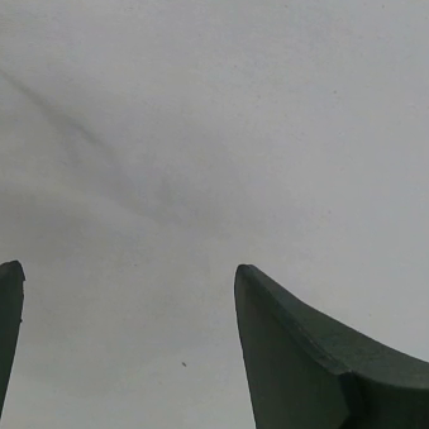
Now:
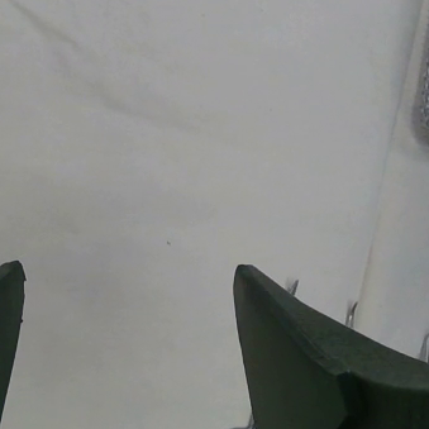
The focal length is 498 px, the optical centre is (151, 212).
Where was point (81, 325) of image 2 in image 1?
out of view
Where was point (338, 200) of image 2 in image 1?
[398, 318]
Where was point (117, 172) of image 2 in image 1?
[129, 285]
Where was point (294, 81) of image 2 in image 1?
[364, 179]
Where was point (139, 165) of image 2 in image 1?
[158, 276]
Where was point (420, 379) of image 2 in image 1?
on the gripper
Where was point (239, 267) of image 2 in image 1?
on the gripper
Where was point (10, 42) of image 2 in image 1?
[10, 130]
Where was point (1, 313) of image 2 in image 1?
on the gripper
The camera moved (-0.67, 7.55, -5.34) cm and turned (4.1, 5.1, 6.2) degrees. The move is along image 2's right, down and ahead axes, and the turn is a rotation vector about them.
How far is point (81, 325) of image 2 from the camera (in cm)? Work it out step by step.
Match in image 1: out of view, so can't triangulate
Estimated depth ≈ 28.6 cm
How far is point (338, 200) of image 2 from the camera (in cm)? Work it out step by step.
Match in image 1: (398, 318)
Lens distortion: small
Corrected for the turn = (398, 318) rotated by (-4.1, -5.1, -6.2) degrees = (360, 326)
Shift in y = 326 - 200 = 126 px
Pixels from centre = 326 - 212 = 114 px
Depth = (focal length × move down - pixels from centre × move ahead) / shift = (498 × 7.55 - 114 × (-5.34)) / 126 = (3759.9 - (-608.76)) / 126 = 4368.66 / 126 = 34.7 cm
